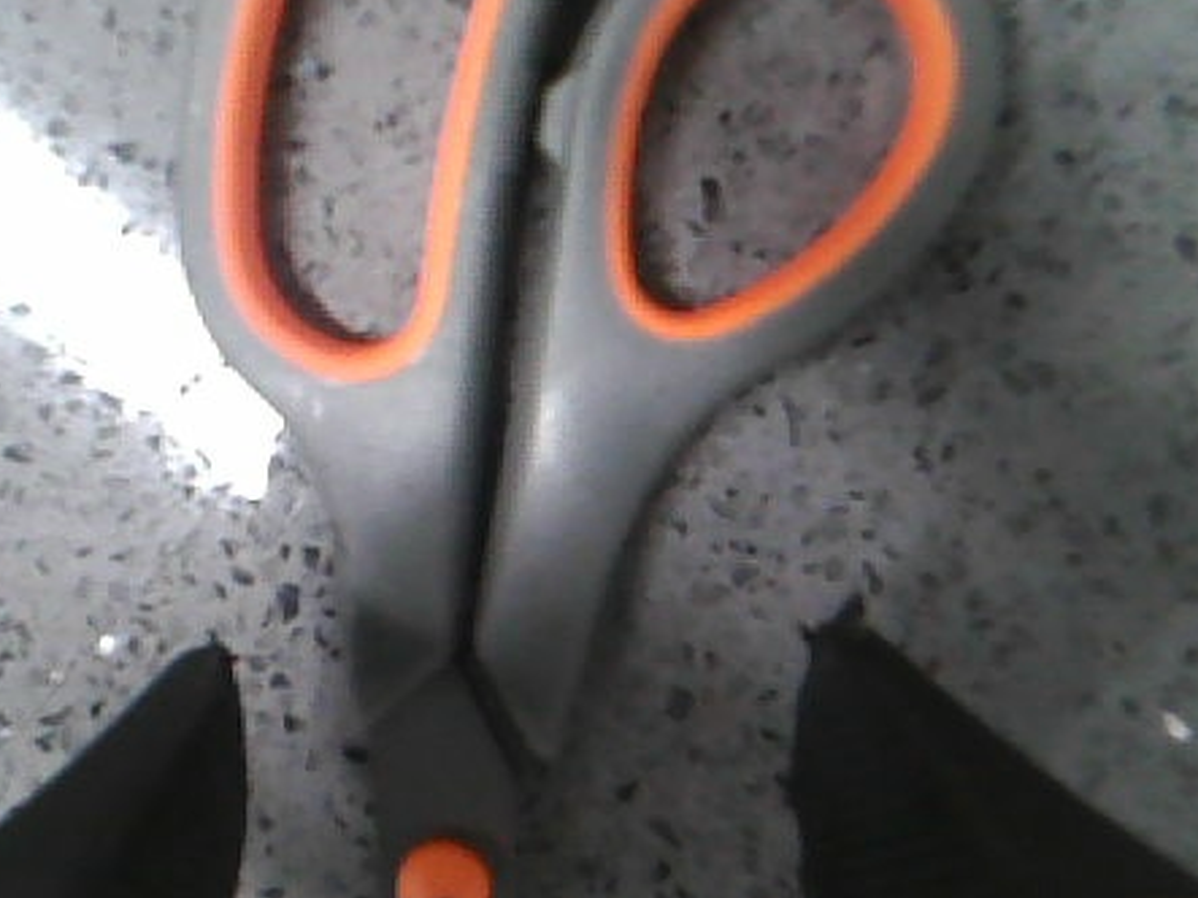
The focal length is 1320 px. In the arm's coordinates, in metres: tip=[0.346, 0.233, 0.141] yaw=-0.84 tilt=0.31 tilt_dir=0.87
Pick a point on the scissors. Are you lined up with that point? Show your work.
Scissors: at (480, 531)
Where the gripper would land: (542, 678)
Offset right in the picture ≈ -0.006 m
Offset up in the picture ≈ 0.015 m
Picture right, in the arm's axes = (cos(yaw), sin(yaw)) = (cos(-0.84), sin(-0.84)) = (0.667, -0.745)
Picture up, in the arm's axes = (-sin(yaw), cos(yaw)) = (0.745, 0.667)
Move = offset right * picture right + offset up * picture up = -0.006 * (0.667, -0.745) + 0.015 * (0.745, 0.667) = (0.007, 0.014) m
Goal = tip + move = (0.346, 0.233) + (0.007, 0.014) = (0.353, 0.247) m
Distance to move = sqrt(0.007^2 + 0.014^2) = 0.016 m
Lined up (within 0.02 m)? 0.016 < 0.02, so yes
